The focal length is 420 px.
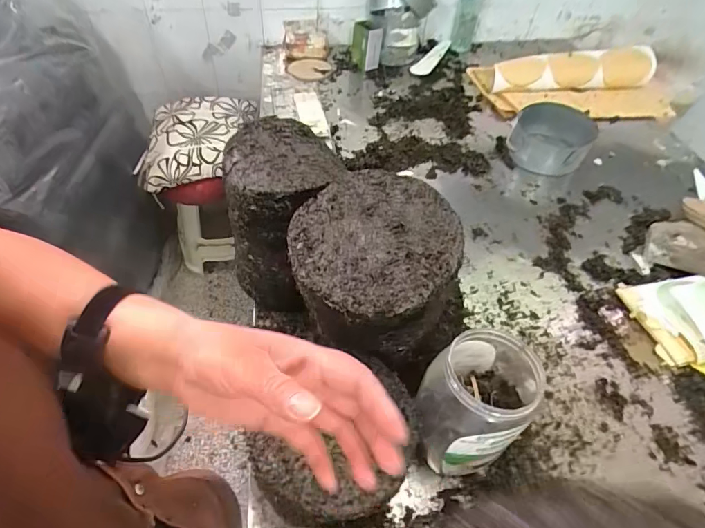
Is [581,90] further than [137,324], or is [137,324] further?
[581,90]

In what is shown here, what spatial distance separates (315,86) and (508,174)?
721 millimetres

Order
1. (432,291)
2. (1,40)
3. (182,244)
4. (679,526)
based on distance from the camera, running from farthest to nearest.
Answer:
(182,244), (1,40), (432,291), (679,526)

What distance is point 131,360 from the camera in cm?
25.5

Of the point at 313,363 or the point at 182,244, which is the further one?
the point at 182,244

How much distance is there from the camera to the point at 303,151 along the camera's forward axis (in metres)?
0.666

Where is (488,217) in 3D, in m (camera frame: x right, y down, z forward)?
(0.307, -0.106, 0.984)

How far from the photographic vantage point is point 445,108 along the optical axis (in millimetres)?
1273

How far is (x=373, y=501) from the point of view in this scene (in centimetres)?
45.2

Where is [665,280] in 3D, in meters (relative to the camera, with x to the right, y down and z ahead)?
(0.606, 0.033, 0.875)

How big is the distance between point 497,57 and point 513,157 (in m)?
0.648

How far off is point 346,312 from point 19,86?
1.074 m

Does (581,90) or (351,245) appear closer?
(351,245)

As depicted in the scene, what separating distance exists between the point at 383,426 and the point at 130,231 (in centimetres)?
118.6

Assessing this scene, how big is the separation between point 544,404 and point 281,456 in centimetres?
45.7

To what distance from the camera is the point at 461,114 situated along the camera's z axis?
1.288m

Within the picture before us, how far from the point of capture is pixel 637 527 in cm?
18.6

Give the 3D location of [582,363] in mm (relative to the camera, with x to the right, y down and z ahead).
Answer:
(390, 171, 752)

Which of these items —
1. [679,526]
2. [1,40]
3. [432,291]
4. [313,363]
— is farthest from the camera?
[1,40]

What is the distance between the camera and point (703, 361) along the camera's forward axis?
0.752 metres

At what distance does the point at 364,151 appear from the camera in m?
1.104

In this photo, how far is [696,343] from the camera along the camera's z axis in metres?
0.766

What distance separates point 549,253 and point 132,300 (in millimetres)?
866
